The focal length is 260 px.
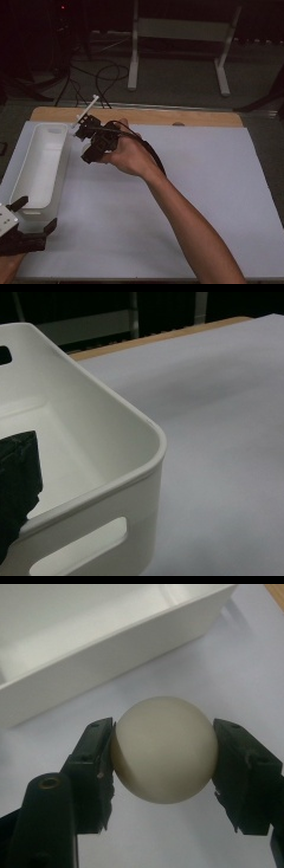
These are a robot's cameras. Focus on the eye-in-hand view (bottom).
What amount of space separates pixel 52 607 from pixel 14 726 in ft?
0.434

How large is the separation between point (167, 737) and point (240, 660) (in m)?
0.259

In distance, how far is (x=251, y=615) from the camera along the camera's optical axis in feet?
1.064

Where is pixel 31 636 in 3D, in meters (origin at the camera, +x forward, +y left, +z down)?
(0.288, 0.125, -0.101)

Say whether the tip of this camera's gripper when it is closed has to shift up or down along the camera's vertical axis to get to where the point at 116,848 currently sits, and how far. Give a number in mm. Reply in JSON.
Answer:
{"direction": "down", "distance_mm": 114}

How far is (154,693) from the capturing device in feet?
0.955

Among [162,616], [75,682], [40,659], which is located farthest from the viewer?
[40,659]

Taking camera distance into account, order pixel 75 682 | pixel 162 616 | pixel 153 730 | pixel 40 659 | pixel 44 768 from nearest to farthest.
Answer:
pixel 153 730, pixel 162 616, pixel 75 682, pixel 44 768, pixel 40 659

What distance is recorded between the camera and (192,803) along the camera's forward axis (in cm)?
26.8

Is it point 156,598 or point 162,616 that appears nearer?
point 162,616

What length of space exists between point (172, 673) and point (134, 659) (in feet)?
0.182

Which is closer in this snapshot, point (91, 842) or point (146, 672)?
point (91, 842)

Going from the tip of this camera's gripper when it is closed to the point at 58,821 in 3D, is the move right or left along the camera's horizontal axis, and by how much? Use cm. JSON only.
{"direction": "left", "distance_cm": 2.5}

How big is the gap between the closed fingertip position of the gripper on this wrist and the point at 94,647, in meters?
0.116

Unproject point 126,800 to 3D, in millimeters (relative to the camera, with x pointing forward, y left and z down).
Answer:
(263, 16, 77)

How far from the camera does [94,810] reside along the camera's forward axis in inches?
3.08

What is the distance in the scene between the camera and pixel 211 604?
232 mm

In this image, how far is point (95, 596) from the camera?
0.286 m

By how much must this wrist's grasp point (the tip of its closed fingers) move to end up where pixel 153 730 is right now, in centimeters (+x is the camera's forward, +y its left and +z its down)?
(-2.2, 0.3, -0.5)

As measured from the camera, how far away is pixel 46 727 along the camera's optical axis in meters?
0.272

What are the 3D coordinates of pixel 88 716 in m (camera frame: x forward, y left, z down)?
(0.278, 0.058, -0.010)

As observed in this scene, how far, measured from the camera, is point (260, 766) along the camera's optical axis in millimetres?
72

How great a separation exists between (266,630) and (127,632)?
0.685ft

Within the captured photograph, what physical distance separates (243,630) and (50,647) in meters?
0.233

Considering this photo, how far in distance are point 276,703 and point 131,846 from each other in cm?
22.6

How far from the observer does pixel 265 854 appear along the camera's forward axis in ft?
0.863

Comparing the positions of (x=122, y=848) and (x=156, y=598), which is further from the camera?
(x=156, y=598)
